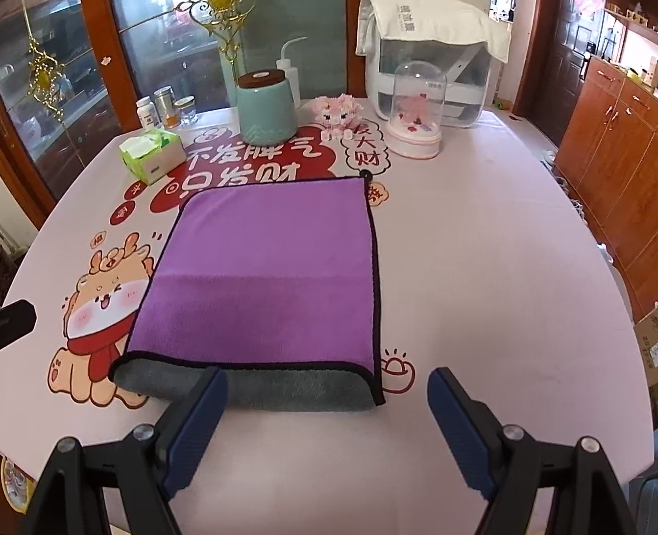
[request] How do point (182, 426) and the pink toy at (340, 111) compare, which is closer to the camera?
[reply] Point (182, 426)
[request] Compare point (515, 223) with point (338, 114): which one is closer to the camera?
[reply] Point (515, 223)
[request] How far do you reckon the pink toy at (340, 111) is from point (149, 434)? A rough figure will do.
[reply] 56 cm
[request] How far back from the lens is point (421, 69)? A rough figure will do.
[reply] 40 cm
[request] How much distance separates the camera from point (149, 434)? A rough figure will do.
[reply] 7 cm
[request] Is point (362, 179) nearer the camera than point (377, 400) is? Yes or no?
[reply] No
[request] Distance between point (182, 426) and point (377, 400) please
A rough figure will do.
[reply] 20 cm
